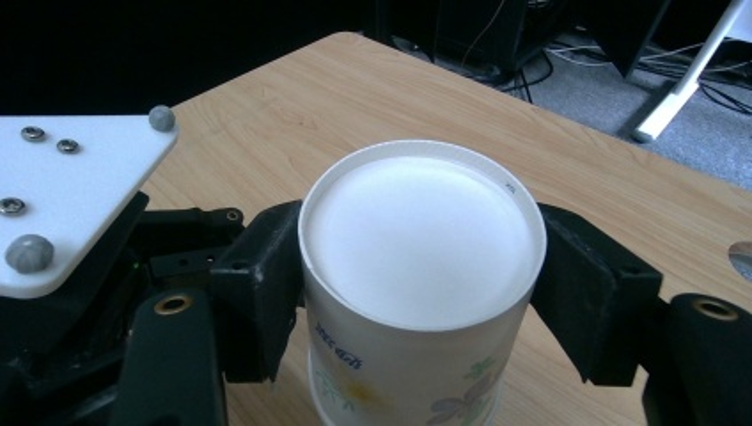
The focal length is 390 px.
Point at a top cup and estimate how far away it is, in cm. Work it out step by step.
Position in the image: (417, 267)
Opposite edges: (305, 283), (534, 283)
Size in the image = 534 - 305 = 229 px
Physical size ≈ 4.6 cm
Depth = focal length × physical size / size in the image = 390 × 4.6 / 229 = 7.8 cm
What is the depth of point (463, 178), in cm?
9.8
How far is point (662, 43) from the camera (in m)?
1.638
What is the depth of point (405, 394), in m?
0.082
